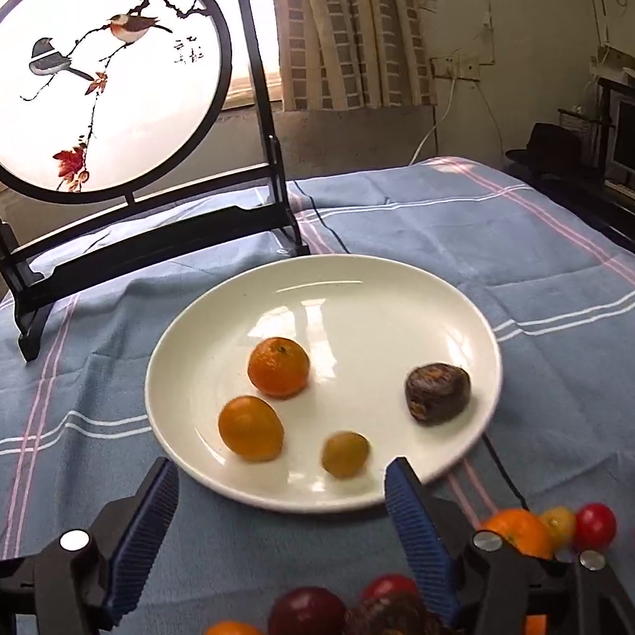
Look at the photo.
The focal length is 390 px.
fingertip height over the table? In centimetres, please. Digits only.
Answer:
9.3
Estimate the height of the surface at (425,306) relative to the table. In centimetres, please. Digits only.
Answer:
1.5
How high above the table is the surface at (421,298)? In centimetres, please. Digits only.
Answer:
1.8
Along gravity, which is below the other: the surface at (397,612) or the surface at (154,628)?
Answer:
surface at (154,628)
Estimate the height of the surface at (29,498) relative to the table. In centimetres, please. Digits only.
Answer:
0.0
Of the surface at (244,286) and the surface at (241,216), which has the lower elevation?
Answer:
surface at (244,286)
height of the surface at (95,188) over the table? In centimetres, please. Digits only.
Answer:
13.2
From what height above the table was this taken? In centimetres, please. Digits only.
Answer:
20.7
